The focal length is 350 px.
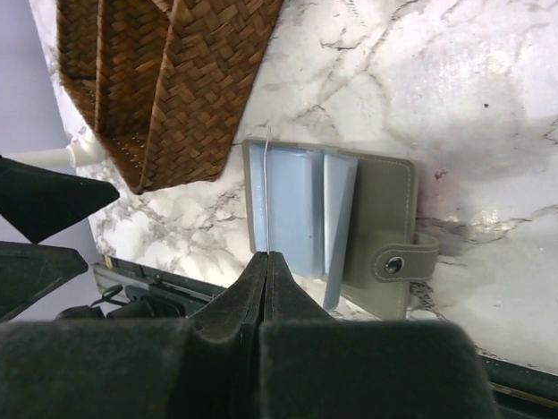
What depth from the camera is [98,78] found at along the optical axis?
0.962ft

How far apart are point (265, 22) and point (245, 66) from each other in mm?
33

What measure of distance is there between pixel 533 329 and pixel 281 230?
6.65 inches

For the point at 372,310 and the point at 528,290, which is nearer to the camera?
the point at 528,290

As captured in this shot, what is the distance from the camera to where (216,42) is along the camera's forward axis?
0.745 feet

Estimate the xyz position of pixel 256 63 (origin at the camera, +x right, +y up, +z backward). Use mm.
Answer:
(-17, 108, -261)

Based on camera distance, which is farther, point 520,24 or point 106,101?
point 106,101

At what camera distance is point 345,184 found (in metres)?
0.229

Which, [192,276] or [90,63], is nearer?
[90,63]

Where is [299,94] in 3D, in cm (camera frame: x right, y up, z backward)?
(1.4, 8.1, -25.0)

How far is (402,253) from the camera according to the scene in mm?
186

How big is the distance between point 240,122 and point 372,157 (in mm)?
131

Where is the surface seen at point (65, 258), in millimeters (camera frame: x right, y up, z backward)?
(-106, -24, -174)

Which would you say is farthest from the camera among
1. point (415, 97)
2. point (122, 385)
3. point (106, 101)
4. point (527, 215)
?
point (106, 101)

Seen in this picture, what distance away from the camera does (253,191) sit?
0.957ft

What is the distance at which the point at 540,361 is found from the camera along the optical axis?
0.178 metres

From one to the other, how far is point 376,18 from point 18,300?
0.788 ft

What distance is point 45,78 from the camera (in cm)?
69.3

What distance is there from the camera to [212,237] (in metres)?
0.379

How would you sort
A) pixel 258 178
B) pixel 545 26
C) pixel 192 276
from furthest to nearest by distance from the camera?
pixel 192 276, pixel 258 178, pixel 545 26

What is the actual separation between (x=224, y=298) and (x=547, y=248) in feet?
0.524

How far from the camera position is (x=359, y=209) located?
22.9 centimetres

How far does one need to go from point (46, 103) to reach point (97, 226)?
10.59 inches
